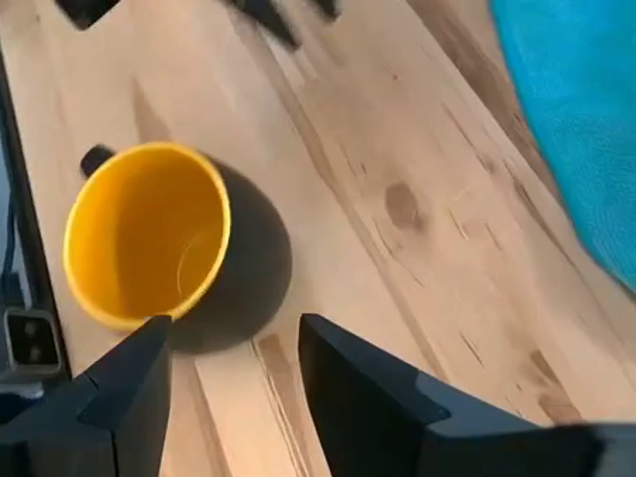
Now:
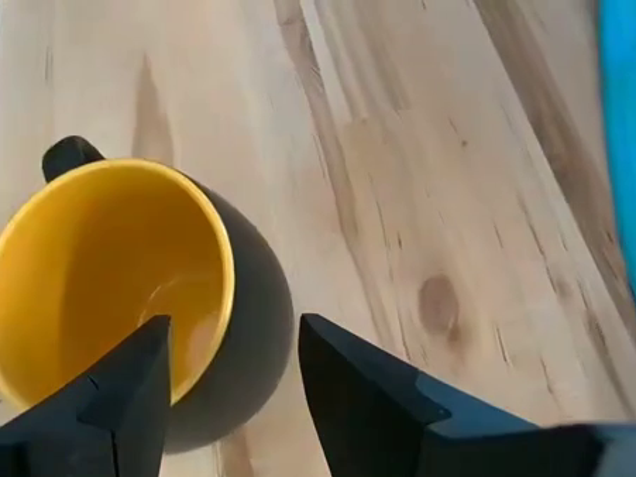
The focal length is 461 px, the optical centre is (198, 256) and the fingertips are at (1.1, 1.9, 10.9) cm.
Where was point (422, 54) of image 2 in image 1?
[350, 18]
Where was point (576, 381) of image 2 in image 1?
[513, 232]
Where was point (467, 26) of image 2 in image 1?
out of view
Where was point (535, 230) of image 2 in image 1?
[463, 131]
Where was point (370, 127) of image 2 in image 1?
[322, 85]
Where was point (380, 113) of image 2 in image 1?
[327, 72]
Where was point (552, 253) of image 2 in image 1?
[479, 143]
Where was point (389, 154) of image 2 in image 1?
[340, 103]
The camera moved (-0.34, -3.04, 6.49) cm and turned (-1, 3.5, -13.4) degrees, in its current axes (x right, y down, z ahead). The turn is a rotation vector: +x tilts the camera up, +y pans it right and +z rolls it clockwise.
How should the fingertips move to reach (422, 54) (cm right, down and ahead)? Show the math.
Match in image 1: (350, 18)
Lens distortion: small
With the camera's turn undone = (350, 18) rotated by (1, -3.5, 13.4) degrees = (372, 51)
Shift in x = 372 − 422 = -50 px
Pixels from centre = 372 − 198 = 174 px
Depth = (focal length × move right − pixels from centre × move ahead) / shift = (461 × (-0.34) − 174 × 6.49) / (-50) = (-156.74 − 1129.26) / (-50) = -1286 / (-50) = 25.7 cm
Right of the camera ≈ 12.7 cm
Down from the camera ≈ -11.5 cm
From the fingertips = (right, down, depth) − fingertips = (12.7, -11.5, 25.7) − (1.1, 1.9, 10.9) = (11.6, -13.4, 14.8) cm
Between the fingers? no
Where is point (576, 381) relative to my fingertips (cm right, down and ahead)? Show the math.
Match in image 1: (513, 232)
Lens distortion: small
With the camera's turn undone = (513, 232) rotated by (1, -3.5, 13.4) degrees = (471, 293)
Shift in x = 471 − 576 = -105 px
Pixels from centre = 471 − 198 = 273 px
Depth = (focal length × move right − pixels from centre × move ahead) / shift = (461 × (-0.34) − 273 × 6.49) / (-105) = (-156.74 − 1771.77) / (-105) = -1928.51 / (-105) = 18.4 cm
Right of the camera ≈ 15.3 cm
Down from the camera ≈ 5.1 cm
From the fingertips = (right, down, depth) − fingertips = (15.3, 5.1, 18.4) − (1.1, 1.9, 10.9) = (14.2, 3.2, 7.5) cm
Between the fingers? no
